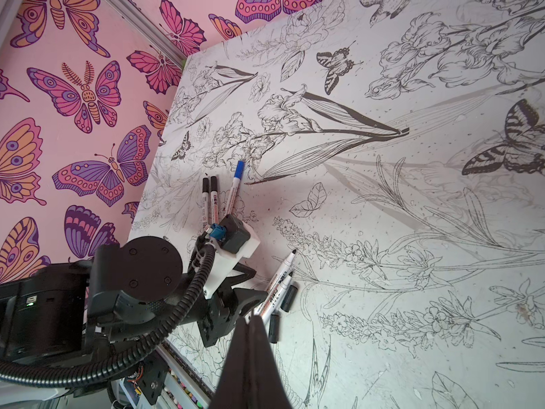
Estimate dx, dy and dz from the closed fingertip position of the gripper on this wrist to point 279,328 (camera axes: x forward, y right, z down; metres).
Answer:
(0.253, 0.019, 0.123)

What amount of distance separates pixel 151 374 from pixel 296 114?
1.810 ft

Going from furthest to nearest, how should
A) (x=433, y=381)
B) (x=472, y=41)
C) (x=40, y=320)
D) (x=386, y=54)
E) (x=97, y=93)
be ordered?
(x=97, y=93), (x=386, y=54), (x=472, y=41), (x=433, y=381), (x=40, y=320)

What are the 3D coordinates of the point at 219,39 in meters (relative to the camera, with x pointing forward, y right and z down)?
(0.645, -0.158, -0.449)

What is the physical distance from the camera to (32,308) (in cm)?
17.5

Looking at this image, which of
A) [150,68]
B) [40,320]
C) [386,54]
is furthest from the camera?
[150,68]

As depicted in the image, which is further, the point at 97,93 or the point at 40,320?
the point at 97,93

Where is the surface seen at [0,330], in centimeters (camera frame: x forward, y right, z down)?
(16.7, -22.4, 9.7)

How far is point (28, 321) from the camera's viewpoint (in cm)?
17.1

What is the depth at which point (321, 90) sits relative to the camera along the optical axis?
1.363ft

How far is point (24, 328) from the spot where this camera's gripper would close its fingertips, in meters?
0.209

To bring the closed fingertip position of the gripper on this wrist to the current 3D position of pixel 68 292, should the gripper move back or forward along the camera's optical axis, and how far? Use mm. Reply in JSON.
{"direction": "forward", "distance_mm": 100}

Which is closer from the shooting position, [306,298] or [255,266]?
[306,298]

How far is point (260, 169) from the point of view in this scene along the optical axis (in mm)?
443

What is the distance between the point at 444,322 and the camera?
10.41 inches

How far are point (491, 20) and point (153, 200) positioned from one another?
0.711 meters

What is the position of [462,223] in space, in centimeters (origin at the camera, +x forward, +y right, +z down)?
(27.7, 20.4, 1.9)

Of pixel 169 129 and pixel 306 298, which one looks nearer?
pixel 306 298

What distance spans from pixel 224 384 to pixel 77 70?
0.787 metres

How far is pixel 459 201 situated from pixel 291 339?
0.263m

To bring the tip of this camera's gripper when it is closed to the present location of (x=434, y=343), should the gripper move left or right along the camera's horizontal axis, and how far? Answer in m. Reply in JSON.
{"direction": "right", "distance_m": 0.178}

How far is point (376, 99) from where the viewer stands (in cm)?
36.1

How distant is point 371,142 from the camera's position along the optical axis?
349mm

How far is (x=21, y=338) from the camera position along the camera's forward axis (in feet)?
0.540

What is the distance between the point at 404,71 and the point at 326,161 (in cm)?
15.8

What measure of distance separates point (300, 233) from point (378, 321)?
142 millimetres

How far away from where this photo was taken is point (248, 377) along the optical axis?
2.56 inches
